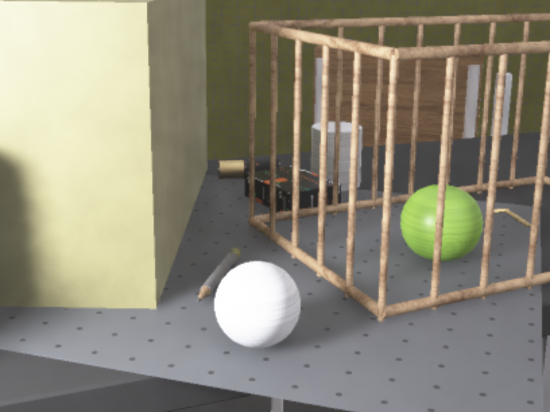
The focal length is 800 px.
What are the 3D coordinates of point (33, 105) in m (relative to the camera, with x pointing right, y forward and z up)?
(-0.165, 0.547, 0.069)

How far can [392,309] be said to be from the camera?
0.576 m

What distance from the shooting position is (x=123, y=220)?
0.571 metres

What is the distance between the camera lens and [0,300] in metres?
0.591

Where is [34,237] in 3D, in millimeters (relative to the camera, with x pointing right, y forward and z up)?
(-172, 576, -23)

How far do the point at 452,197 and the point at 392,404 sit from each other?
24.1cm

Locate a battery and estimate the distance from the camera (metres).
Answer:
[240, 167], 0.921 metres

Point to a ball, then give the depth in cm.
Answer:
(258, 304), 50.5 cm

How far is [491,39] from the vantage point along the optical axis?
2.736 ft

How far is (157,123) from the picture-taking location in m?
0.578

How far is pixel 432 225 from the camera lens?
656mm

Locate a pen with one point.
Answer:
(219, 273)

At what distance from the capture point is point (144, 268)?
22.91 inches

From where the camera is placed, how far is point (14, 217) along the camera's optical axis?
57.1cm
